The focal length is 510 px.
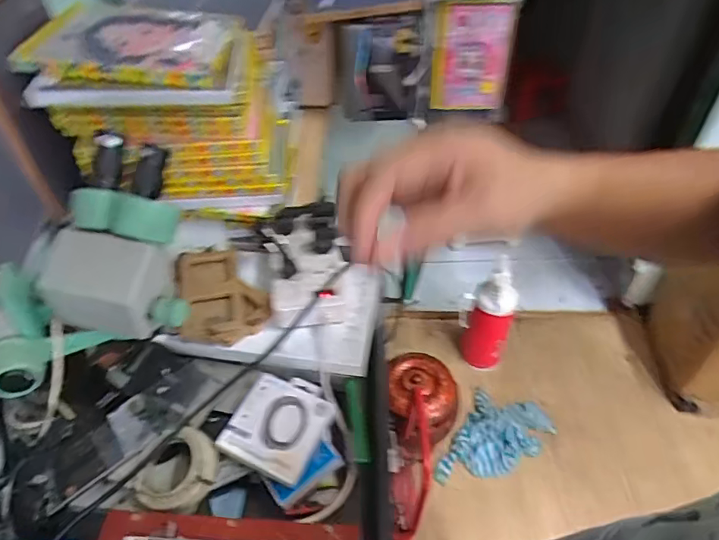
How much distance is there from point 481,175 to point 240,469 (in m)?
0.482

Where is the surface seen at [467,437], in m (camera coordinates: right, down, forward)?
(0.315, 0.489, 1.479)

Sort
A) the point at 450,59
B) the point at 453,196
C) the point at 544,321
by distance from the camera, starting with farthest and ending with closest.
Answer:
the point at 544,321 → the point at 450,59 → the point at 453,196

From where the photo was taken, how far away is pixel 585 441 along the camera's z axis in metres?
1.513

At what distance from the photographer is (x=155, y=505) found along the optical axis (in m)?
0.564

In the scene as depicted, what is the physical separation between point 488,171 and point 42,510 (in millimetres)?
612

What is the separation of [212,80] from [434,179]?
21.36 inches

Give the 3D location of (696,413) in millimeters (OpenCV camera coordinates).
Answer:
(979, 417, 1474)

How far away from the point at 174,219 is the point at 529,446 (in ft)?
4.155

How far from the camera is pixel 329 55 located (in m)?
1.151

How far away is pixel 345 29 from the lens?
1055mm

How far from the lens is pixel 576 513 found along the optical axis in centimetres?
137.2

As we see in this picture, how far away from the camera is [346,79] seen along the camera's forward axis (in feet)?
4.175

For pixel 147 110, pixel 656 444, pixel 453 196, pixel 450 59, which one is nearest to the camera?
pixel 453 196

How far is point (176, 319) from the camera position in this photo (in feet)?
1.868

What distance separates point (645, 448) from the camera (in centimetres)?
146.0

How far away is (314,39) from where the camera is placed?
1.088 m

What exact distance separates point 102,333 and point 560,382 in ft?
4.749

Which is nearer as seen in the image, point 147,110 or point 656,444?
point 147,110

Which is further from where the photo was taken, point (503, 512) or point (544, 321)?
point (544, 321)

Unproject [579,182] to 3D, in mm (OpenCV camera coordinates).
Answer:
(149, -59, 344)

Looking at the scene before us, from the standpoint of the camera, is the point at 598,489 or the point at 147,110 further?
the point at 598,489

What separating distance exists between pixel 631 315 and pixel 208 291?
1.635 metres
